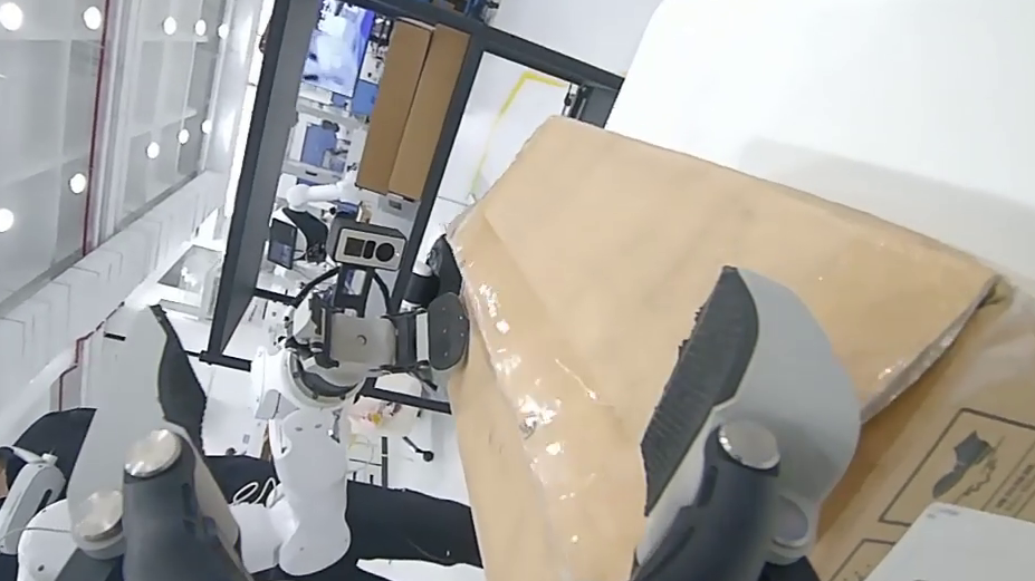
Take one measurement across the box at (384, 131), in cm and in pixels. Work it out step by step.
Actual size ≈ 30.1 cm
Edges: (369, 190), (414, 23)
Apparent size = √((414 − 369)² + (190 − 23)²) = 173 px
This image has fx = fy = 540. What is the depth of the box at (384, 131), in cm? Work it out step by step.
Depth = focal length × actual size / apparent size = 540 × 30.1 / 173 = 94.0 cm
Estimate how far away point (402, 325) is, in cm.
42.4
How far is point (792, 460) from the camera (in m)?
0.08
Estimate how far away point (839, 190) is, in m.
0.33
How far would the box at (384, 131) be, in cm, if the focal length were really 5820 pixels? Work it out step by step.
Depth = focal length × actual size / apparent size = 5820 × 30.1 / 173 = 1012.6 cm
